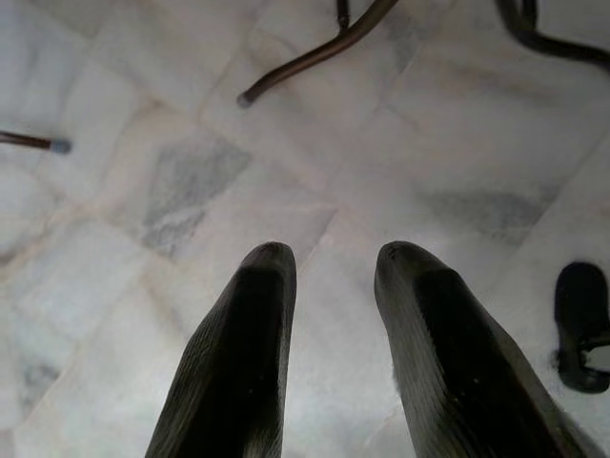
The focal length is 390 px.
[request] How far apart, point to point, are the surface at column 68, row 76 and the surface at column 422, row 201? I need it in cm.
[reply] 78.2
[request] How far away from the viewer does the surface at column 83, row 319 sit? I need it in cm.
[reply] 76.7
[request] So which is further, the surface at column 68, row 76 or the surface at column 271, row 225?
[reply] surface at column 68, row 76
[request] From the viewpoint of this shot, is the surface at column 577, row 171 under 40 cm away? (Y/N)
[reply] N
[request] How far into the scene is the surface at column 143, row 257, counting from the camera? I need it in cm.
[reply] 74.4
